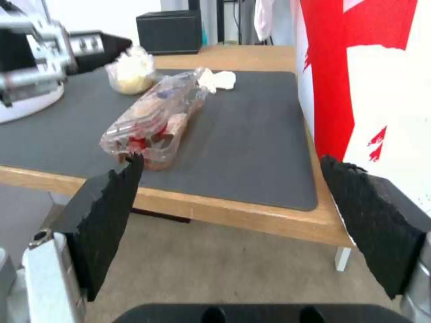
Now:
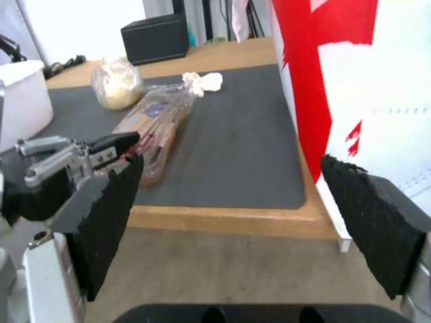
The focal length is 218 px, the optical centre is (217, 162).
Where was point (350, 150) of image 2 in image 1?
[371, 155]
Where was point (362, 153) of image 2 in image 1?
[384, 159]
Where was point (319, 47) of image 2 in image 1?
[348, 48]
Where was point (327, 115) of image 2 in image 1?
[349, 118]
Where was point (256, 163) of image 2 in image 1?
[267, 163]
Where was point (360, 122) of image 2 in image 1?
[385, 128]
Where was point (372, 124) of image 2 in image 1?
[397, 130]
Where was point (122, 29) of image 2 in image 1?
[138, 18]
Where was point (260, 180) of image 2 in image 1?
[271, 179]
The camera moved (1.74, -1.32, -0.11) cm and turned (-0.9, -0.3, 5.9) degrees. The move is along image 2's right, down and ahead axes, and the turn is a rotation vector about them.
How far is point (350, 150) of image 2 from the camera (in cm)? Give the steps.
Same point in image 1: (371, 155)
Lens distortion: small
Corrected for the turn = (371, 155) rotated by (0.9, 0.3, -5.9) degrees = (371, 136)
Disparity in x = 371 - 350 = 21 px
Pixels from centre = 371 - 217 = 154 px
Depth = (focal length * move right - pixels from centre * move ahead) / disparity = (218 * 1.74 - 154 * (-0.11)) / 21 = (379.32 - (-16.94)) / 21 = 396.26 / 21 = 18.9 cm
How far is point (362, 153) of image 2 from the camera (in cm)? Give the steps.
Same point in image 1: (384, 159)
Lens distortion: small
Corrected for the turn = (384, 159) rotated by (0.9, 0.3, -5.9) degrees = (385, 138)
Disparity in x = 385 - 362 = 23 px
Pixels from centre = 385 - 217 = 168 px
Depth = (focal length * move right - pixels from centre * move ahead) / disparity = (218 * 1.74 - 168 * (-0.11)) / 23 = (379.32 - (-18.48)) / 23 = 397.8 / 23 = 17.3 cm
